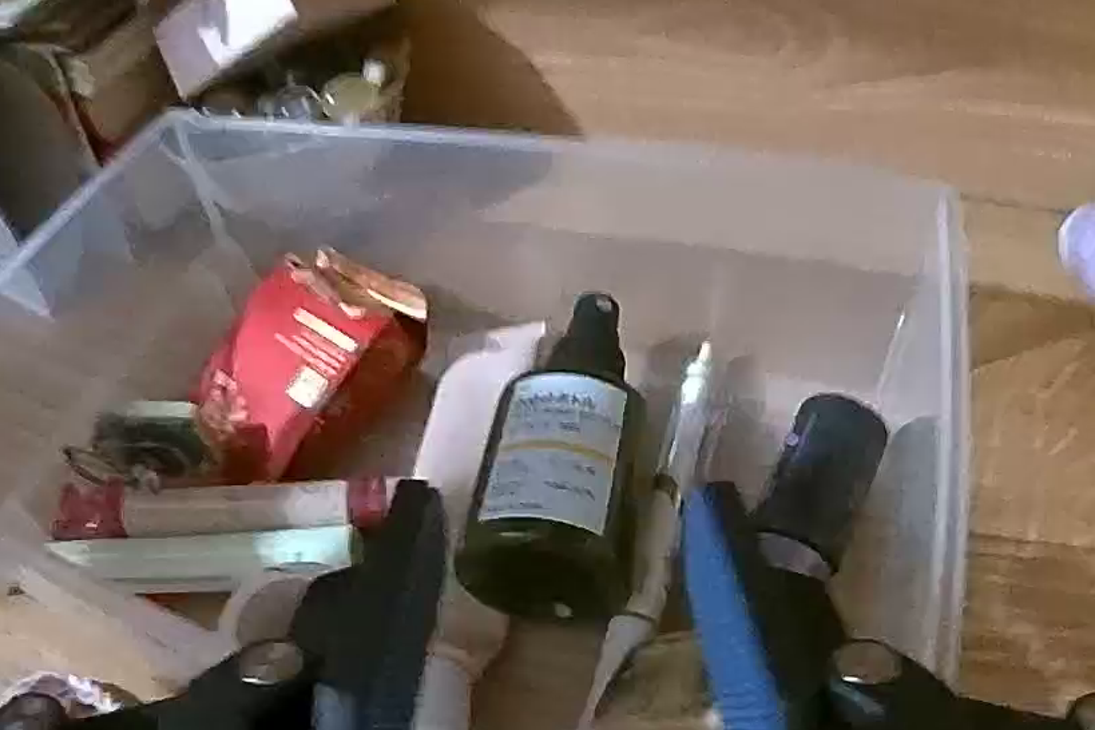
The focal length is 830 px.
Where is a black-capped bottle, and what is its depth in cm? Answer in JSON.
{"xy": [547, 542], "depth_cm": 17.2}
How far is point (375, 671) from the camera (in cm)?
7.6
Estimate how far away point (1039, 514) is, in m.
0.201
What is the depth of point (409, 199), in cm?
25.5
